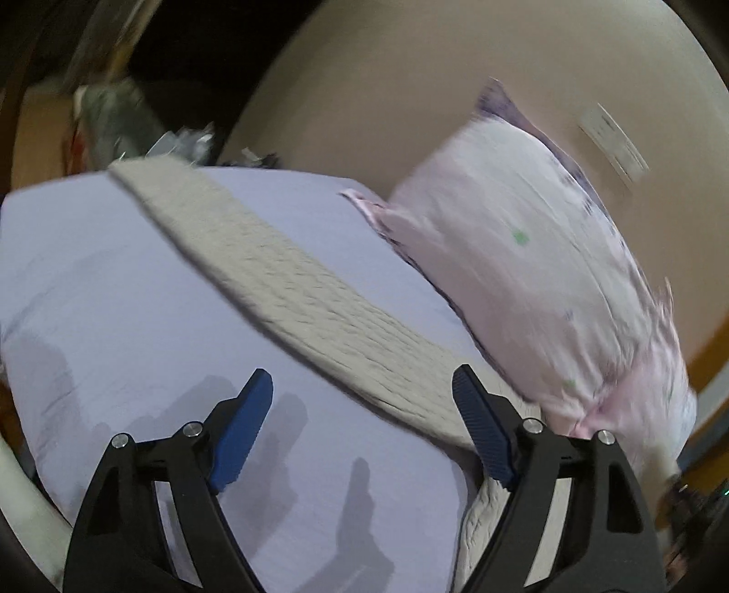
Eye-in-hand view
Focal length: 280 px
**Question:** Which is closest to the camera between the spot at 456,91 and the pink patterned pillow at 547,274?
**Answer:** the pink patterned pillow

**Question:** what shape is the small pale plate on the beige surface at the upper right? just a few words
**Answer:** a rectangle

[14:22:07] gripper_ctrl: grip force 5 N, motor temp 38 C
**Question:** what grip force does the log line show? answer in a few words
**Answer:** 5 N

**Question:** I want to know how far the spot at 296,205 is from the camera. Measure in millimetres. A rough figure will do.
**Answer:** 313 millimeters

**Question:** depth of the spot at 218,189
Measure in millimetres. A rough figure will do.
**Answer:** 220 millimeters

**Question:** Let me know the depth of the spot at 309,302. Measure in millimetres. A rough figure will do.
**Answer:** 196 millimeters

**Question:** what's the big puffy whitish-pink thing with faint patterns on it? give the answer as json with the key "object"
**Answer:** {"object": "pillow"}

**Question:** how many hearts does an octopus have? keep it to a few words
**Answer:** three hearts

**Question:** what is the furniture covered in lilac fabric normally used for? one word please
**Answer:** sleeping

